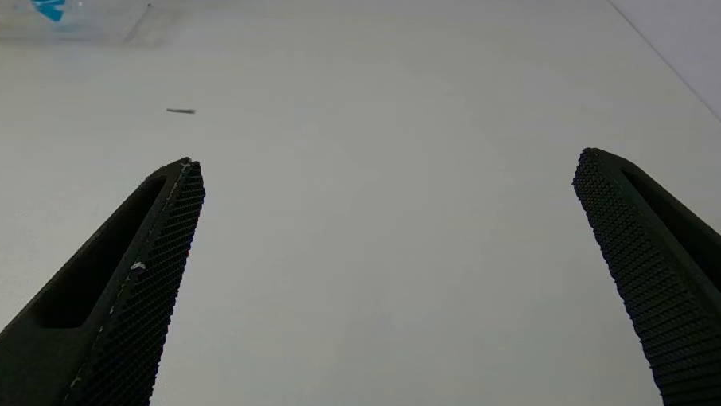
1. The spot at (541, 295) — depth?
Around 0.284 metres
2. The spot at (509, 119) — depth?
Around 0.403 metres
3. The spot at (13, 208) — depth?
Around 0.325 metres
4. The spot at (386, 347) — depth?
Around 0.260 metres
